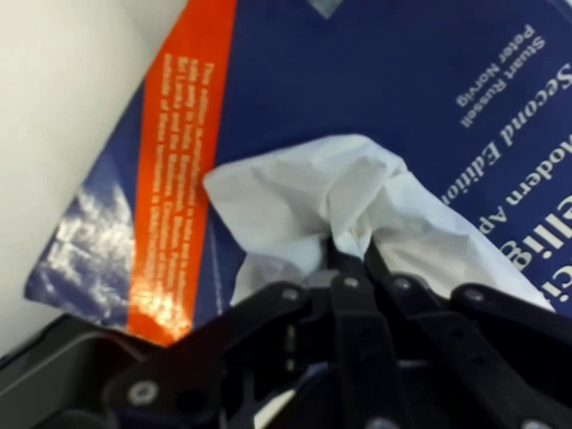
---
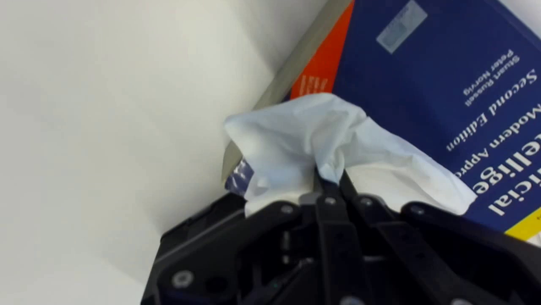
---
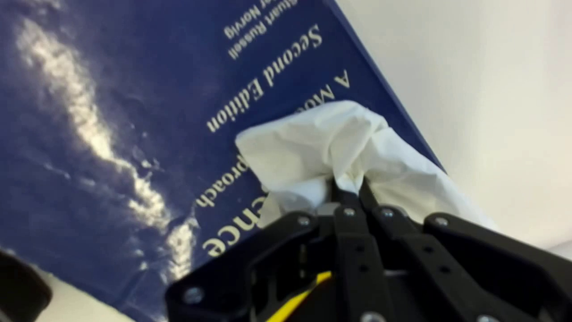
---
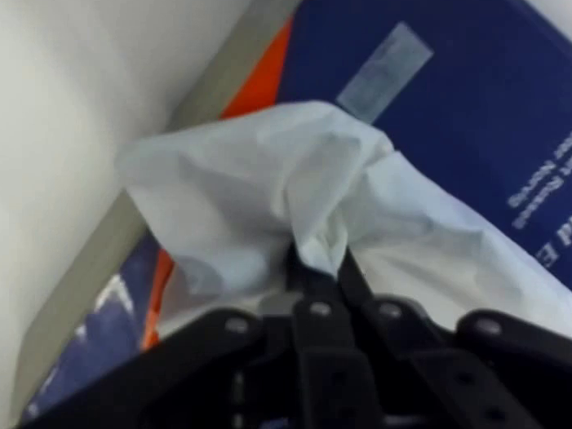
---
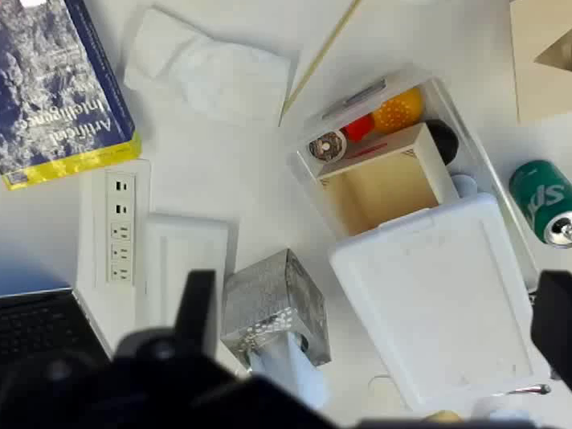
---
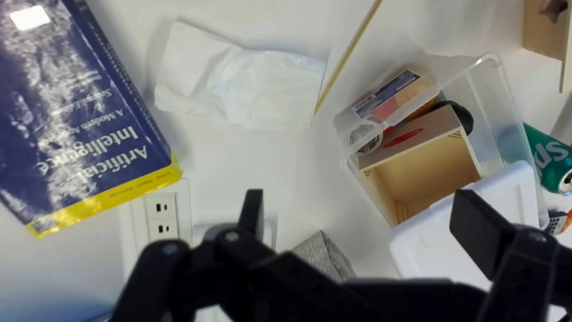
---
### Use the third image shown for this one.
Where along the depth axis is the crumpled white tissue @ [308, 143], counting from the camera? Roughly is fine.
15 centimetres

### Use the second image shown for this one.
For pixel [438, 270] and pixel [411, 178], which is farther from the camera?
pixel [411, 178]

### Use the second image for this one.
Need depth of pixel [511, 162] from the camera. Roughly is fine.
21 centimetres

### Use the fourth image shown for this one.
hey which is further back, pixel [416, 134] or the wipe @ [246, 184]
pixel [416, 134]

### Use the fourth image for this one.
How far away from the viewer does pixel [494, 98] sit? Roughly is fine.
17 centimetres

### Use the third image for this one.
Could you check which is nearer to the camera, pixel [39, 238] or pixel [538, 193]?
pixel [39, 238]

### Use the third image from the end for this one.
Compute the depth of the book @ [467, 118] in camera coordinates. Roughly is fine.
17 centimetres

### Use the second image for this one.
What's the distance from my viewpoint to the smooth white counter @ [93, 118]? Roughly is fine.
23 centimetres

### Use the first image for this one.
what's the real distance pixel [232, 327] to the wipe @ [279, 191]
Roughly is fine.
6 centimetres

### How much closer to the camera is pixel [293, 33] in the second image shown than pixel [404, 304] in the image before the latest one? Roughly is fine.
54 centimetres

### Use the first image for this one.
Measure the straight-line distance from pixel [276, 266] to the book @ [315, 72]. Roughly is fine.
7 centimetres

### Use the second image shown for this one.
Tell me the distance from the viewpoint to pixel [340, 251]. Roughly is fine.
9 centimetres

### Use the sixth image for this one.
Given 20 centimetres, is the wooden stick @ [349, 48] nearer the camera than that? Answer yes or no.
no

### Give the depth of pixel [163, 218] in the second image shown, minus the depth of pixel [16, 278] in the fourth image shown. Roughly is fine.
9 centimetres

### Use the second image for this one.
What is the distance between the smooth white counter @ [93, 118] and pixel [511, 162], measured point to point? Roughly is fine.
30 centimetres

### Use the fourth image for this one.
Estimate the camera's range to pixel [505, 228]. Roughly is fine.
19 centimetres

